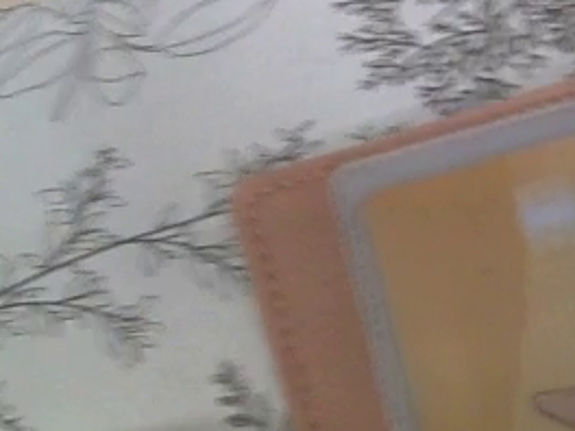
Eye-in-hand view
(1) i need the depth for the point at [528, 136]
Use centimeters. Digits only.
Solution: 13.2
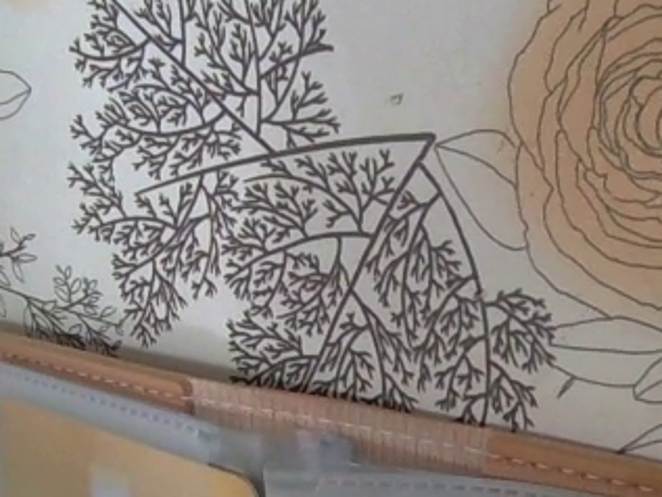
(2) i need the depth for the point at [414, 308]
Use centimeters. Digits only.
Solution: 10.0
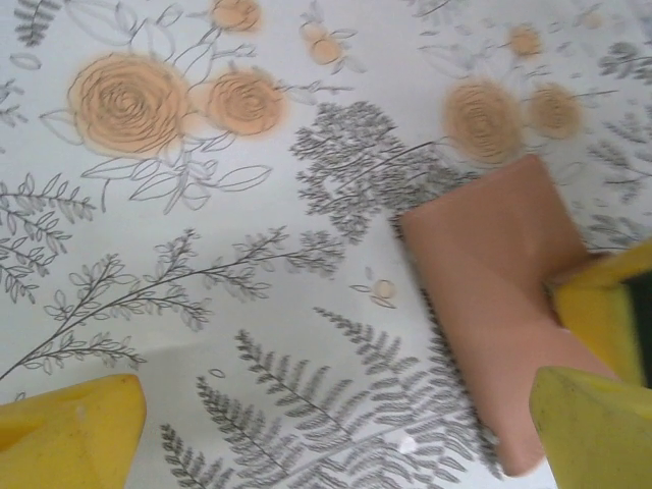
(3) i need the depth for the point at [122, 352]
Use centimeters. Digits only.
Solution: 12.9
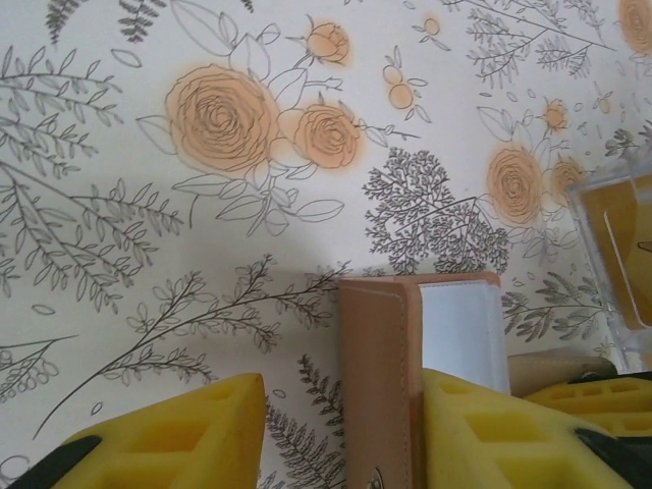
(4) i need the depth for the point at [36, 126]
Use centimeters. Digits only.
Solution: 11.9
